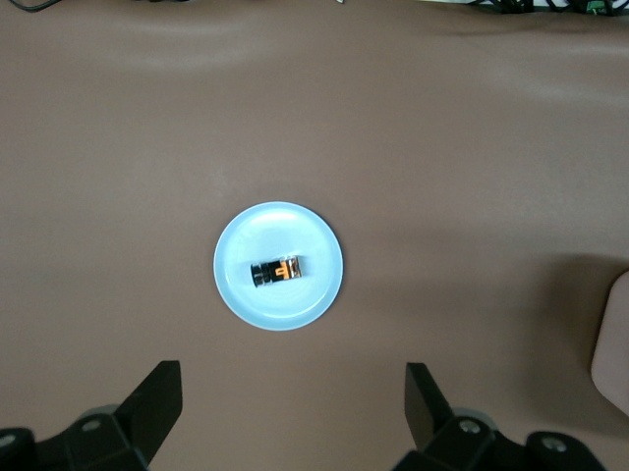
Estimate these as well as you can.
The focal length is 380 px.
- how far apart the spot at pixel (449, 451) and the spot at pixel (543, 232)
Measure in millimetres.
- approx 532 millimeters
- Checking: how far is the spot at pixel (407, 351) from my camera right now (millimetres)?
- 561 millimeters, roughly.
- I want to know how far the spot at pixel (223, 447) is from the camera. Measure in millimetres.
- 589 millimeters from the camera.
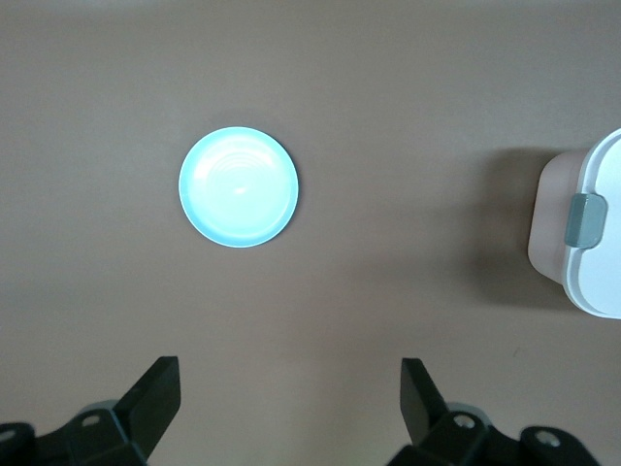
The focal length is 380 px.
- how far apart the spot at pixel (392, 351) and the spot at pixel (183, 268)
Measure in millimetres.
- approx 377 millimeters
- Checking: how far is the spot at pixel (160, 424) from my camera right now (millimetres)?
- 132 millimeters, roughly.
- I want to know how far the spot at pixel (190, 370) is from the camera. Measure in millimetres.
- 649 millimeters from the camera.
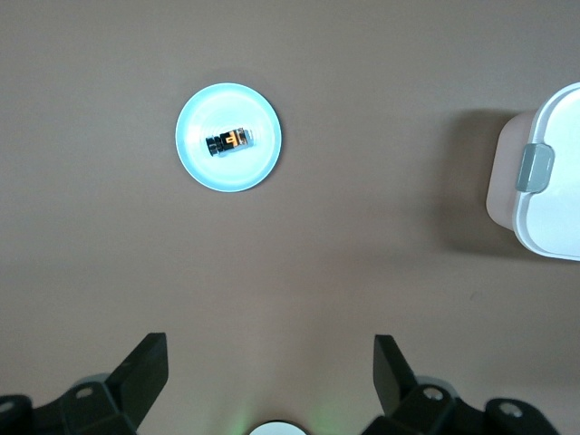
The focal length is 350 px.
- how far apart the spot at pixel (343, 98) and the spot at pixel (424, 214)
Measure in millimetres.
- approx 254 millimeters
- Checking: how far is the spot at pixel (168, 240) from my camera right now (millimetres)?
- 664 millimeters, roughly.
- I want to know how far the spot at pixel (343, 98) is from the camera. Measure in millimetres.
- 608 millimeters from the camera.
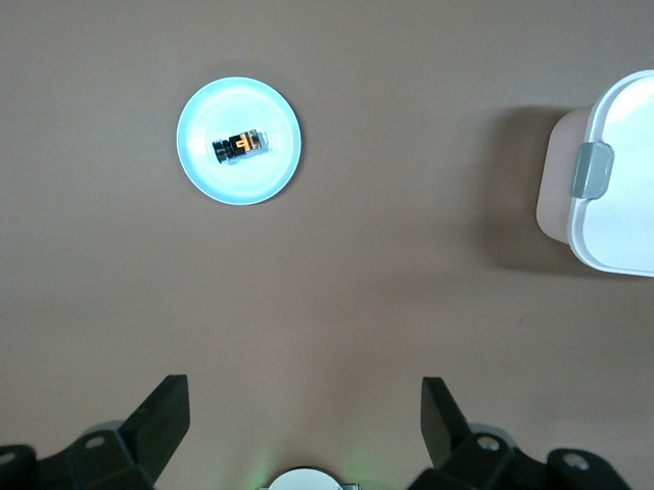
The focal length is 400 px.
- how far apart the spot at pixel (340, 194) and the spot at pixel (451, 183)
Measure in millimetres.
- approx 173 millimeters
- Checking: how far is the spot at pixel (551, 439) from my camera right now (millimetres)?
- 702 millimeters, roughly.
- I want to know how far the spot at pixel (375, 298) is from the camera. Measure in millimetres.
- 651 millimeters from the camera.
